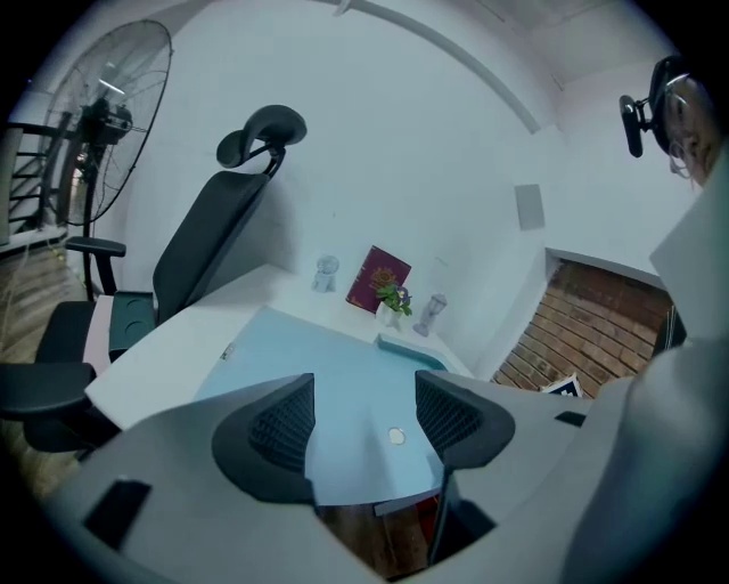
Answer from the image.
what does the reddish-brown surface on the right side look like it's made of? Brick
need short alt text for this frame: Gripper over a white table with a blue mat
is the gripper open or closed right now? Open
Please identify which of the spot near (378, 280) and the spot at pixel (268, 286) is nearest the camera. The spot at pixel (268, 286).
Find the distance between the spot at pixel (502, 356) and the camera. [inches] 28.5 in.
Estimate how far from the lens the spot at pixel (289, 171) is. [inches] 19.4 in.
